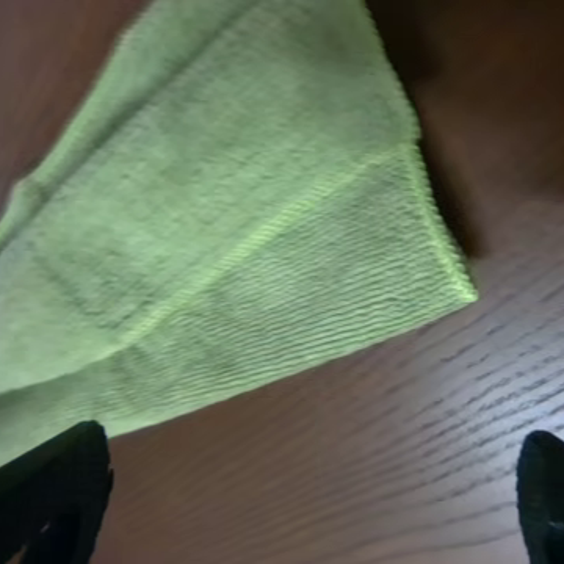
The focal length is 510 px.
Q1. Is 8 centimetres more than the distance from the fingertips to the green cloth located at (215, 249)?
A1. Nope

